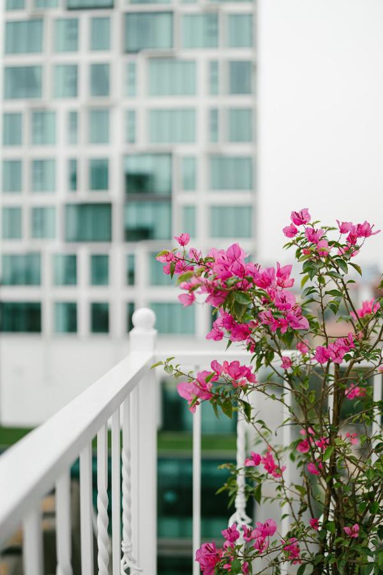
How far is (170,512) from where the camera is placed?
20.6ft

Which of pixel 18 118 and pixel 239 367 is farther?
pixel 18 118

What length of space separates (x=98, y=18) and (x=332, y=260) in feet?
17.9

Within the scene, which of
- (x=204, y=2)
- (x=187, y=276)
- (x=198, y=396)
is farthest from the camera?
(x=204, y=2)

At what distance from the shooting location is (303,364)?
3.84ft

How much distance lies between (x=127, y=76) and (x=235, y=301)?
17.4 feet

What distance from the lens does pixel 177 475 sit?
6305mm

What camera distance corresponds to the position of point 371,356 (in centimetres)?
102

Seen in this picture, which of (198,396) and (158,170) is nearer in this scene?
(198,396)

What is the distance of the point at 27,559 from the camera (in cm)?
47

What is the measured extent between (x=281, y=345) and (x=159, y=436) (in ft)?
17.4

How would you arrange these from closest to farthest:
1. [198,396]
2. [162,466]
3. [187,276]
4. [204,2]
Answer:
[187,276] < [198,396] < [204,2] < [162,466]

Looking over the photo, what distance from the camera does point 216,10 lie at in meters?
5.25

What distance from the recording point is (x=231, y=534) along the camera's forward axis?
1139 millimetres

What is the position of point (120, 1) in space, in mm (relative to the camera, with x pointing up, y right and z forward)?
(3130, -773, 5344)

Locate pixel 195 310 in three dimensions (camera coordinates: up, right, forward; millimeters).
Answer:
(-291, 44, 6086)

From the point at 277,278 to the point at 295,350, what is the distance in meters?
0.38

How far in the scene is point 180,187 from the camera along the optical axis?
233 inches

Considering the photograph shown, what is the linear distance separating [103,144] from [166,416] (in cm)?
355

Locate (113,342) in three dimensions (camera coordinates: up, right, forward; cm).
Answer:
(-71, -100, 629)

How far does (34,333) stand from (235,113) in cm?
375

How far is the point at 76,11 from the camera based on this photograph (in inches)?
214

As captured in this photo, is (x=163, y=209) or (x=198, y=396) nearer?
(x=198, y=396)
